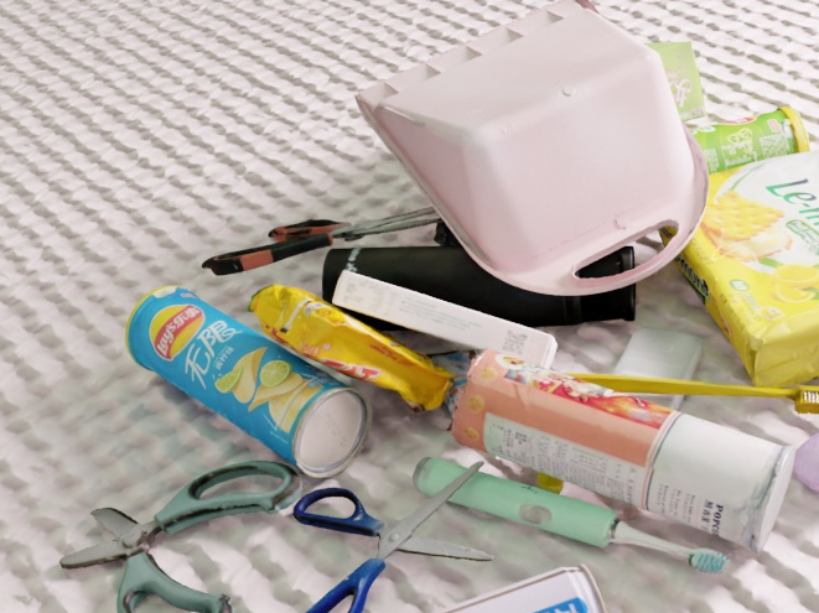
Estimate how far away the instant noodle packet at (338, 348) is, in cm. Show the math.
Edge pixels: (252, 296), (444, 401)
Physical size parallel to the image plane ≈ 15.6 cm
Size in the image = √((444 - 252)² + (401 - 296)²) = 219 px
Focal length ≈ 1140 px
Depth = focal length × physical size / size in the image = 1140 × 15.6 / 219 = 81.2 cm
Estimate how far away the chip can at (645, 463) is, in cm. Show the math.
Edge pixels: (459, 387), (784, 502)
Physical size parallel to the image plane ≈ 22.3 cm
Size in the image = √((784 - 459)² + (502 - 387)²) = 345 px
Depth = focal length × physical size / size in the image = 1140 × 22.3 / 345 = 73.7 cm
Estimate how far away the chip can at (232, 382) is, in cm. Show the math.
Edge pixels: (132, 311), (360, 449)
Physical size parallel to the image plane ≈ 19.8 cm
Size in the image = √((360 - 132)² + (449 - 311)²) = 267 px
Depth = focal length × physical size / size in the image = 1140 × 19.8 / 267 = 84.5 cm
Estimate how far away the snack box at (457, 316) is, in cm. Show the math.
Edge pixels: (336, 286), (554, 354)
Physical size parallel to the image plane ≈ 16.7 cm
Size in the image = √((554 - 336)² + (354 - 286)²) = 228 px
Depth = focal length × physical size / size in the image = 1140 × 16.7 / 228 = 83.5 cm
